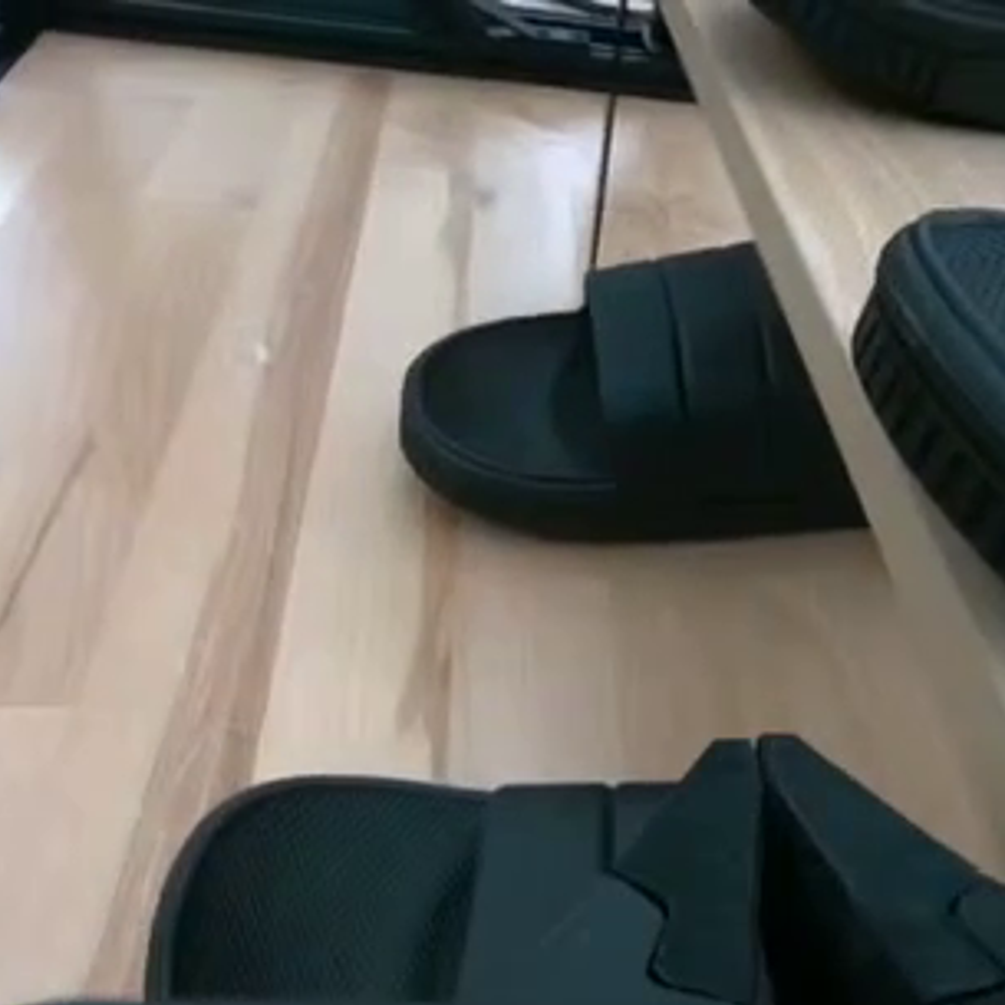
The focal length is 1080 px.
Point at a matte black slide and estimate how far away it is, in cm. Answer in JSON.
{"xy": [617, 423], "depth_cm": 31.2}
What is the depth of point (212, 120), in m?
0.508
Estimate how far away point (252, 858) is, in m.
0.215
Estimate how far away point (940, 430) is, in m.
0.126
